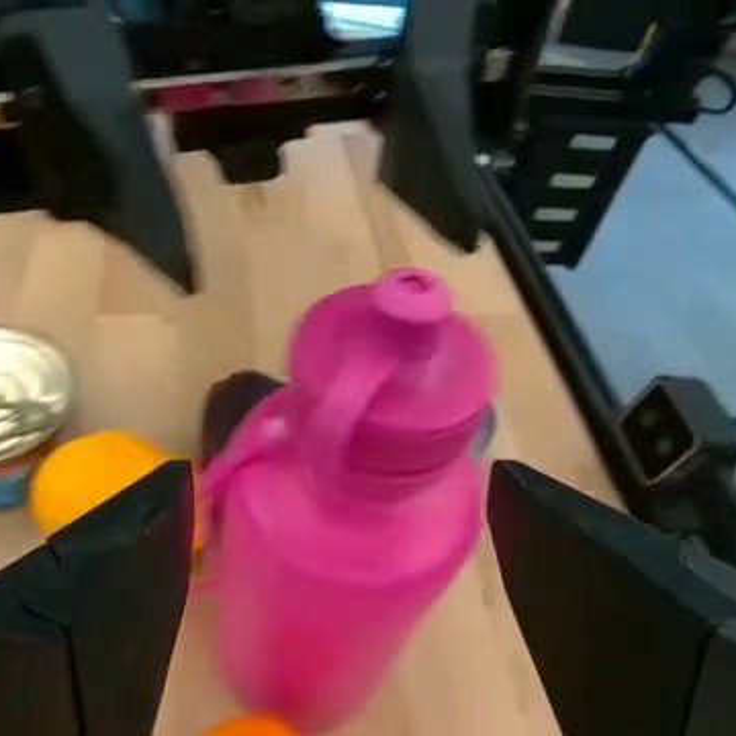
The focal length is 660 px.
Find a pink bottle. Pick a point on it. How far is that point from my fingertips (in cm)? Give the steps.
Where the fingertips would meet: at (334, 490), depth: about 11.0 cm
Pink bottle: at (342, 479), depth: about 15.4 cm
Forward = object depth - fingertip depth = 15.4 - 11.0 = 4.4 cm
Right of the fingertips: about 0.6 cm
Down from the fingertips: about 0.5 cm
Distance = sqrt(forward^2 + right^2 + down^2) = sqrt(4.4^2 + 0.6^2 + 0.5^2) = 4.5 cm
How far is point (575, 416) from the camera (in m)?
0.41
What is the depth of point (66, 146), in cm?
17.4
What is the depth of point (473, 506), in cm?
17.9
